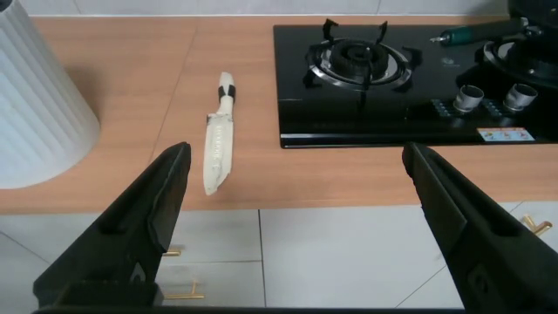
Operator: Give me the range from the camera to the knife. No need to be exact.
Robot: 39 cm.
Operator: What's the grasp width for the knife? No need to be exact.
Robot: About 4 cm across.
